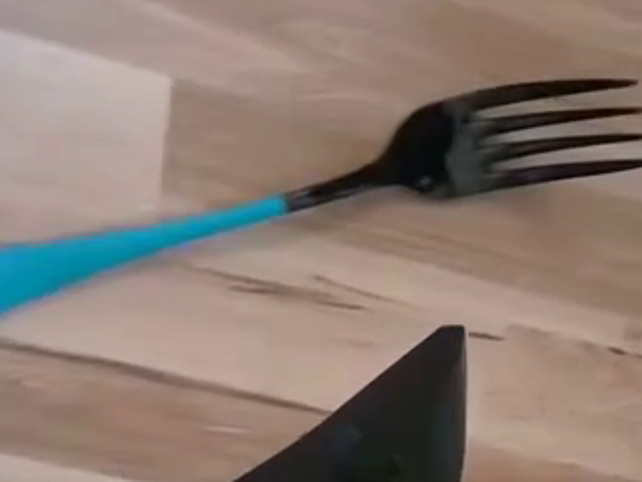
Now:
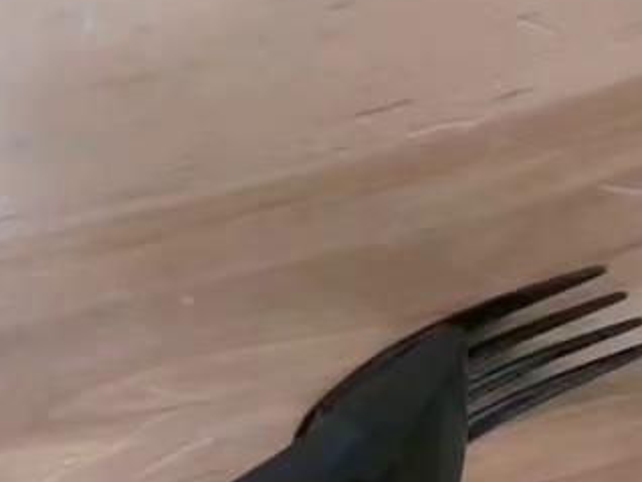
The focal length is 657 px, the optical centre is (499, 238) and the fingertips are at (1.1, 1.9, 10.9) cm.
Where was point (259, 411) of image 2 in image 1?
[386, 95]
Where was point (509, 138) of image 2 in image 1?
[631, 4]
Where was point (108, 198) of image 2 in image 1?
out of view
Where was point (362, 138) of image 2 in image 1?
out of view
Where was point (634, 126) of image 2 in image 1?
out of view
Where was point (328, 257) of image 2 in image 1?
[486, 12]
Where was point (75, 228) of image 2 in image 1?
out of view
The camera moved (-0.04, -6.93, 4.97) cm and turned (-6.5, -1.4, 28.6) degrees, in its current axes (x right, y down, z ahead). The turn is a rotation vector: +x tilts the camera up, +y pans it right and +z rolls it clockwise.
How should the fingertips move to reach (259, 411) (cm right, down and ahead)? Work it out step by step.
In image 1: (386, 95)
Lens distortion: small
Without the rotation = (386, 95) rotated by (6.5, 1.4, -28.6) degrees = (325, 89)
Disparity in y = 89 − 411 = -322 px
Pixels from centre = 89 − 238 = -149 px
Depth = (focal length × move down − pixels from centre × move ahead) / disparity = (657 × (-6.93) − (-149) × 4.97) / (-322) = (-4553.01 − (-740.53)) / (-322) = -3812.48 / (-322) = 11.8 cm
Right of the camera = (x − centre x) × depth / focal length = (259 − 499) × 11.8 / 657 = -4.3 cm
Down from the camera = (y − centre y) × depth / focal length = (411 − 238) × 11.8 / 657 = 3.1 cm
From the fingertips = (right, down, depth) − fingertips = (-4.3, 3.1, 11.8) − (1.1, 1.9, 10.9) = (-5.4, 1.2, 0.9) cm
Would closing now pinch that exact spot? no
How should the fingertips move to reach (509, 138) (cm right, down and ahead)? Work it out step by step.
In image 1: (631, 4)
Lens distortion: small
Without the rotation = (631, 4) rotated by (6.5, 1.4, -28.6) degrees = (500, -123)
Disparity in y = -123 − 138 = -261 px
Pixels from centre = -123 − 238 = -361 px
Depth = (focal length × move down − pixels from centre × move ahead) / disparity = (657 × (-6.93) − (-361) × 4.97) / (-261) = (-4553.01 − (-1794.17)) / (-261) = -2758.84 / (-261) = 10.6 cm
Right of the camera = (x − centre x) × depth / focal length = (509 − 499) × 10.6 / 657 = 0.2 cm
Down from the camera = (y − centre y) × depth / focal length = (138 − 238) × 10.6 / 657 = -1.6 cm
From the fingertips = (right, down, depth) − fingertips = (0.2, -1.6, 10.6) − (1.1, 1.9, 10.9) = (-0.9, -3.5, -0.3) cm
Would closing now pinch that exact spot? no
